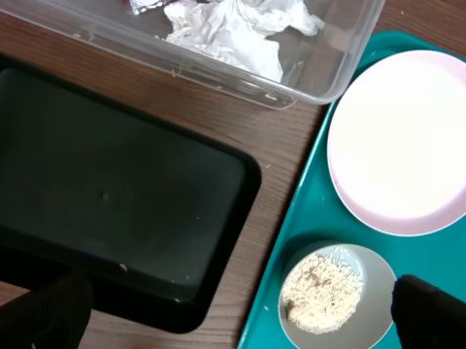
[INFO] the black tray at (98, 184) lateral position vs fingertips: 14 cm to the left.
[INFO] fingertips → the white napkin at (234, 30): 23 cm.
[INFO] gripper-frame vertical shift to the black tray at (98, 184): 7 cm down.
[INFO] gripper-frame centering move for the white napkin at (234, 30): 1 cm to the left, 7 cm up.
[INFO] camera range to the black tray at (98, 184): 31 cm.
